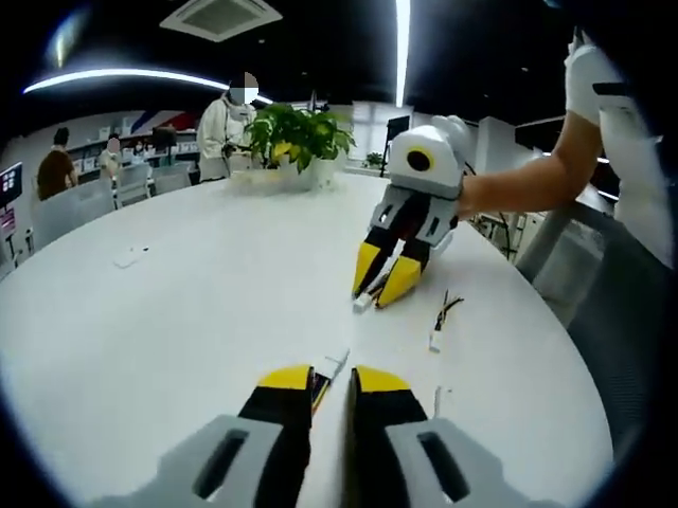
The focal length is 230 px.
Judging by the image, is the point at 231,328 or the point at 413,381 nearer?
the point at 413,381

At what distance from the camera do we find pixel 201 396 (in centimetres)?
9.6

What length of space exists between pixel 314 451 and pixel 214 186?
1015 mm

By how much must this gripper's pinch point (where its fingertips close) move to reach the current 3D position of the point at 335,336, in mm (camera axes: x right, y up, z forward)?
(2, -3, 34)

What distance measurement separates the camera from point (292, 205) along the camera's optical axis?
0.516m

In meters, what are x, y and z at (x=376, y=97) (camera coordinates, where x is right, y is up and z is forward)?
(1.012, 4.136, 4.387)

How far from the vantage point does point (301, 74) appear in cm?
325.8

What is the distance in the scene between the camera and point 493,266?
0.301 m

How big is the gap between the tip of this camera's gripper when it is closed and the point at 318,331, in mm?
38

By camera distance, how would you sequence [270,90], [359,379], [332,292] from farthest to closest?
1. [270,90]
2. [332,292]
3. [359,379]

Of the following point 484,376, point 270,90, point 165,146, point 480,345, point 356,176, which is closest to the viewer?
point 484,376

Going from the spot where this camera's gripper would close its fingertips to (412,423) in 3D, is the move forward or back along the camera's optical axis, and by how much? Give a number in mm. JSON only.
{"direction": "back", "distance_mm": 68}

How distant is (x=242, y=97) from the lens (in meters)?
1.195

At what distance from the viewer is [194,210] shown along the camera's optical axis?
1.532ft

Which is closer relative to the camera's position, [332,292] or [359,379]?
[359,379]

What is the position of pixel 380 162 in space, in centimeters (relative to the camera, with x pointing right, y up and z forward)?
(88.0, 199.1, 402.3)

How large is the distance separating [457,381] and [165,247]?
387mm

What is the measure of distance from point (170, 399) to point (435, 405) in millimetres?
160

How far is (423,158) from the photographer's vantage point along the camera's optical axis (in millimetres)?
179

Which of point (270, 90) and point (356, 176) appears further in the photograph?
point (270, 90)

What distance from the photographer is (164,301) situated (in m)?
0.165

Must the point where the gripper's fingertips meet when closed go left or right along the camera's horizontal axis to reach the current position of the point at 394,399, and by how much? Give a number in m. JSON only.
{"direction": "right", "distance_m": 0.026}

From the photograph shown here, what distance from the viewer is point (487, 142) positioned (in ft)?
11.731

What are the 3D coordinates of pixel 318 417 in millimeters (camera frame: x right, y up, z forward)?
(-9, -82, 99)

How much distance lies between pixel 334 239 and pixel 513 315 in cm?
26.6

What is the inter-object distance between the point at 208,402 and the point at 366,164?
4.863 metres

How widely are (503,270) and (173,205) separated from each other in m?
0.809
